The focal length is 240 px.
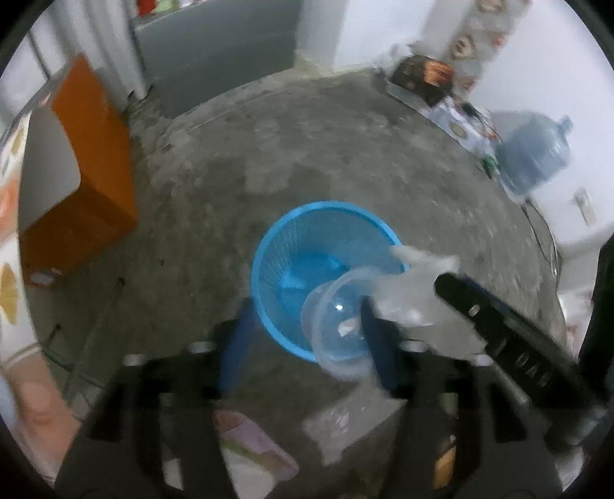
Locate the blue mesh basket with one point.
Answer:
(295,245)

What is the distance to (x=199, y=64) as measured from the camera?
528 millimetres

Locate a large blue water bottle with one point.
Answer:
(533, 153)

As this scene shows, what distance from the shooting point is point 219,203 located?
0.578m

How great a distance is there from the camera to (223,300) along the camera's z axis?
0.511m

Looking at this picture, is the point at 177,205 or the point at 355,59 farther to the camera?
the point at 355,59

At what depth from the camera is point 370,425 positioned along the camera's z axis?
458 mm

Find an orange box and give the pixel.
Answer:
(96, 161)

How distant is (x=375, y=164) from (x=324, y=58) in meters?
0.568

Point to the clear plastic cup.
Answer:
(338, 326)

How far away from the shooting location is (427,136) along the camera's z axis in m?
0.754

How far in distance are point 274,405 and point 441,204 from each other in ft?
2.447

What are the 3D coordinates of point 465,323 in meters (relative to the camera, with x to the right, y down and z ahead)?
(0.462, 0.229, 0.554)

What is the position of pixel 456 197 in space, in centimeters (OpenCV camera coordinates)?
(50.5, -16.1, 68.2)

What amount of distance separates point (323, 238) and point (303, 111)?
50.1 centimetres

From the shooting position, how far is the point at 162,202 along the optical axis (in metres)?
0.559

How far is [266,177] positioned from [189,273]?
1.051 ft

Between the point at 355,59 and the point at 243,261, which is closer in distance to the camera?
the point at 243,261

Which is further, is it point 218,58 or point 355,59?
point 355,59

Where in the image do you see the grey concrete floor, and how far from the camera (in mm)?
(345,153), 671 mm

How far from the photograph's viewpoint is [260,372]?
0.477 m

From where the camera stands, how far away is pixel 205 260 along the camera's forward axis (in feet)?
1.747
